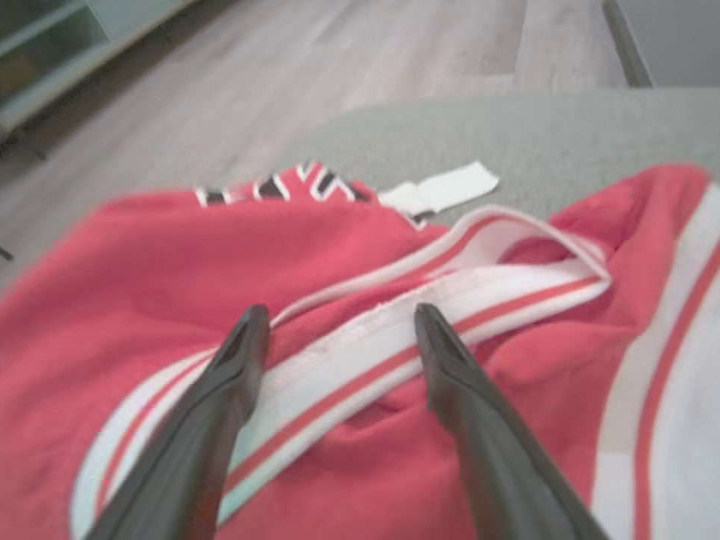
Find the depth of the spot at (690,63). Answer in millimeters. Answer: about 516 millimeters
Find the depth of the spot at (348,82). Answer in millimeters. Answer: about 1370 millimeters
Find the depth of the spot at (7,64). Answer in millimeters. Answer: about 1267 millimeters
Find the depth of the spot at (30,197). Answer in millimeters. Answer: about 1331 millimeters
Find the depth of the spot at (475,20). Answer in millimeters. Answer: about 1517 millimeters
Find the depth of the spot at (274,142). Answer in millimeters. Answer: about 1180 millimeters
